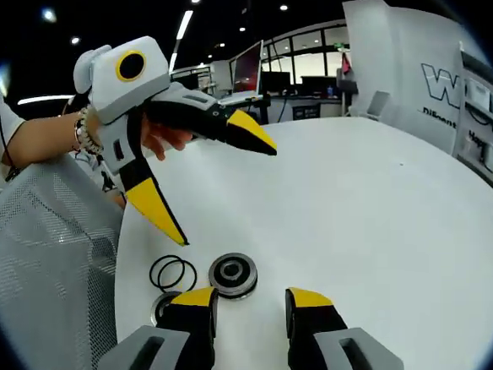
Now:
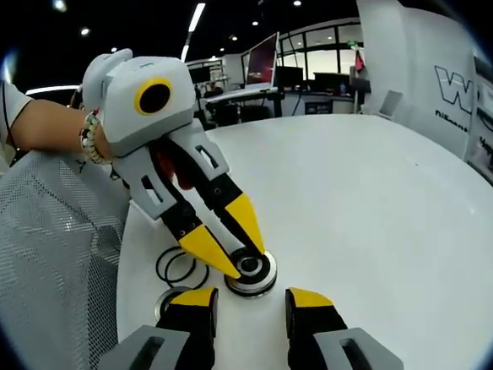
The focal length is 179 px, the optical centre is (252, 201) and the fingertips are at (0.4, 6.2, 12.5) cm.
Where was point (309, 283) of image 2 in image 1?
[305, 283]
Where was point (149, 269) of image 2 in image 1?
[144, 277]
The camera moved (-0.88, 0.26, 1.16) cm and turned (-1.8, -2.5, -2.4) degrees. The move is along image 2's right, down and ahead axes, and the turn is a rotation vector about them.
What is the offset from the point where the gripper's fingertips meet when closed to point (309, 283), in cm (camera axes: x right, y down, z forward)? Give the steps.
Same point in image 1: (305, 283)
Lens distortion: too large to triangulate
Estimated depth ≈ 13.2 cm
Right of the camera ≈ 4.8 cm
Down from the camera ≈ 6.8 cm
From the fingertips = (right, down, depth) - fingertips = (4.8, 6.8, 13.2) - (0.4, 6.2, 12.5) = (4.4, 0.6, 0.7) cm
Between the fingers? maybe
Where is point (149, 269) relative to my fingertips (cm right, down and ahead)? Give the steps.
Same point in image 1: (144, 277)
Lens distortion: too large to triangulate
Estimated depth ≈ 15.0 cm
Right of the camera ≈ -10.3 cm
Down from the camera ≈ 6.9 cm
From the fingertips = (right, down, depth) - fingertips = (-10.3, 6.9, 15.0) - (0.4, 6.2, 12.5) = (-10.7, 0.7, 2.5) cm
Between the fingers? no
